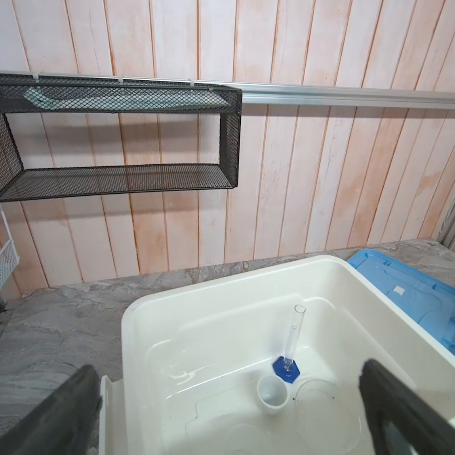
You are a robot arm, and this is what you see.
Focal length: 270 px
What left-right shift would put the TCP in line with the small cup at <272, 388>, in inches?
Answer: For the small cup at <272, 388>: 2.7 in right.
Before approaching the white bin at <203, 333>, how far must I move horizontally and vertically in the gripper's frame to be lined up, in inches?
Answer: Move 1.3 in left and 8.3 in down.
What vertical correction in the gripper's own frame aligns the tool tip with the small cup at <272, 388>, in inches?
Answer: You'd move 11.4 in down.
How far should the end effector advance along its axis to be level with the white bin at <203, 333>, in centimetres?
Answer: Something like 21.4 cm.
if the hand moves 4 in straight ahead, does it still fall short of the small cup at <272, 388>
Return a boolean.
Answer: true
